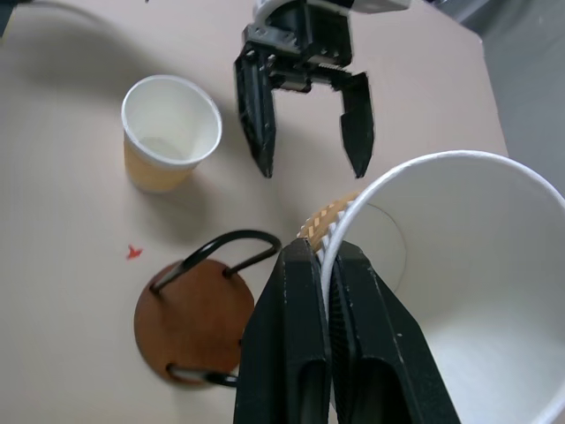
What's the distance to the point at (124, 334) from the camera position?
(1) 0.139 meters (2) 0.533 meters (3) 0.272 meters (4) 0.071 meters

(3)

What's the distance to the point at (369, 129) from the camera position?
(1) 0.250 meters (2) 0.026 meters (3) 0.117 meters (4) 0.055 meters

(1)

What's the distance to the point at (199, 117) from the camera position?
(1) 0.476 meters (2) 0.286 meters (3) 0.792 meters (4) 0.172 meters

(2)

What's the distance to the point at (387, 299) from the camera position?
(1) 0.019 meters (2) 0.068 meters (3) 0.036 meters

(2)

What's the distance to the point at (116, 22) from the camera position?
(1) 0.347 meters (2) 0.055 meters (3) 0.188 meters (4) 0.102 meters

(1)

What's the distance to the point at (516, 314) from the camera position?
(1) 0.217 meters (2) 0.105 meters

(2)

